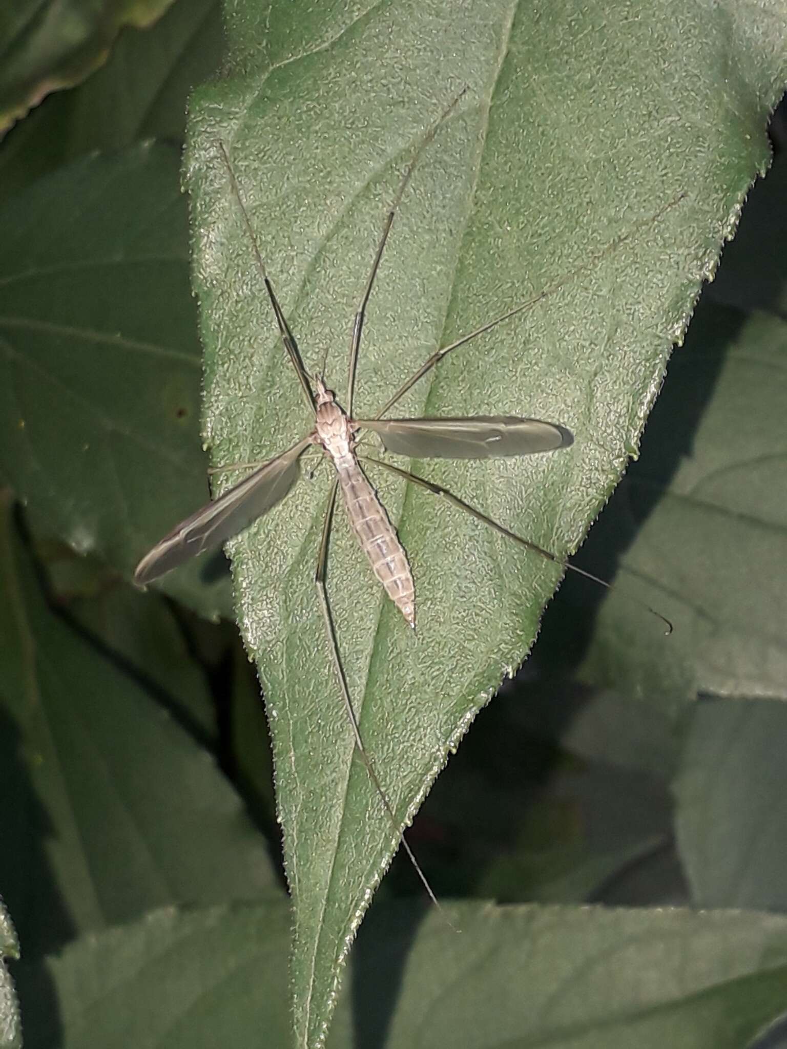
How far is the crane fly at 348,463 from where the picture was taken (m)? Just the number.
0.129
